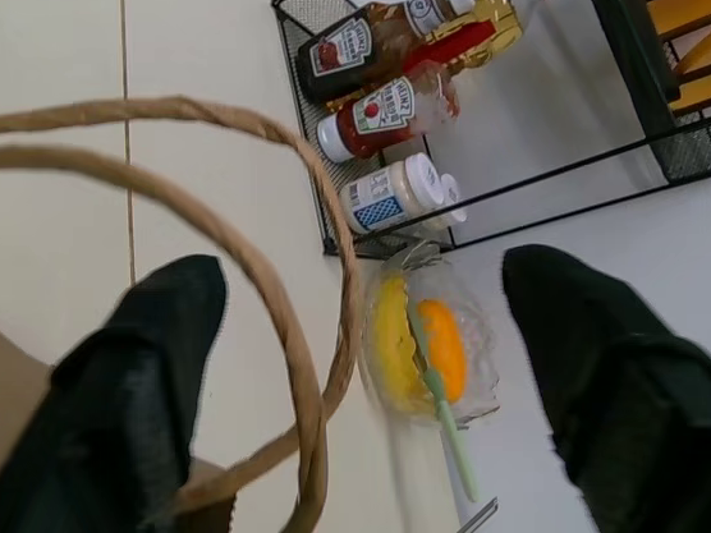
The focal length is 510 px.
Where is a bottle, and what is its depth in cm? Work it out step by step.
Location: (416, 104)
Edges: (318, 142), (452, 85)
Span in the image = √((452 − 318)² + (142 − 85)²) = 146 px
Real span ≈ 14.6 cm
Distance from the camera = focal length × real span / span in the image = 510 × 14.6 / 146 = 51.0 cm
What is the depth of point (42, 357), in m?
0.238
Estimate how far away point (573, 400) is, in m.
0.075
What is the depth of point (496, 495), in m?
0.536
